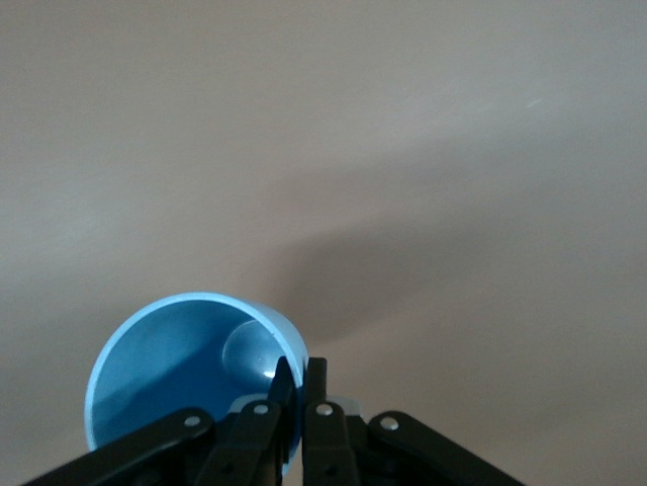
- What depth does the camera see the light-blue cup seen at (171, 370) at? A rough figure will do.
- 0.18 metres or so.
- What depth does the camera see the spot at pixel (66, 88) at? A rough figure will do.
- 0.26 metres or so.
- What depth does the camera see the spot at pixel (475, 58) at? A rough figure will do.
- 0.31 metres or so.
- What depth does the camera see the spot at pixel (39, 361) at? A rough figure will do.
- 0.28 metres or so.
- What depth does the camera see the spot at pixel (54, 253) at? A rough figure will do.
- 0.27 metres or so.
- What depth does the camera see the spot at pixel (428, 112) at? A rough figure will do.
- 0.31 metres or so.
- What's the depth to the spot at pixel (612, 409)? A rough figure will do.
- Somewhere near 0.37 metres.
